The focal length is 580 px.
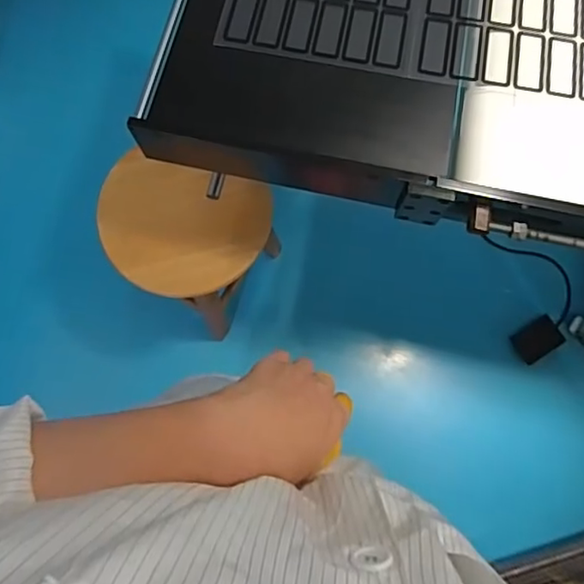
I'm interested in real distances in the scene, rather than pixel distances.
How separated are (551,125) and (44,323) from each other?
48.68 inches

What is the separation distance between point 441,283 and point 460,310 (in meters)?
0.075

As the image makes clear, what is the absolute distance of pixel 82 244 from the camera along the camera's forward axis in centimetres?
146.2

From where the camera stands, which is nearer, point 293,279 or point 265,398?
point 265,398

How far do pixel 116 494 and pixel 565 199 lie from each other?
55.6 cm

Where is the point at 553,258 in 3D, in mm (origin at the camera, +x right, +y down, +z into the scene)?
(612, -102, 1408)

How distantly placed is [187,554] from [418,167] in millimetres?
503

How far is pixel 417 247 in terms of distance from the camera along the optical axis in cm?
143.1

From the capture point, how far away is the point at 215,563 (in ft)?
0.799

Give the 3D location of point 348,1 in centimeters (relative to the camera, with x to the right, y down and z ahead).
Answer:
(7.3, -37.5, 68.3)

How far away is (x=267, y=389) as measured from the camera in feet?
1.326

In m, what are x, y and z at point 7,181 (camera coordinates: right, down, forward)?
(-0.733, -0.299, 1.449)

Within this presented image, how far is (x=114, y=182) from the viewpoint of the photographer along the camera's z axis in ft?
3.108

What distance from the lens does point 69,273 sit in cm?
146.0

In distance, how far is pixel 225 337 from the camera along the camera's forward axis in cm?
142.4

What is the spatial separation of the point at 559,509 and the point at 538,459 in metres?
0.104

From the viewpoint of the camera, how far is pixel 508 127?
66.0 cm

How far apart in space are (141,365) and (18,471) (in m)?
1.219

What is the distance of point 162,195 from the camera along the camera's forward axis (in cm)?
96.9
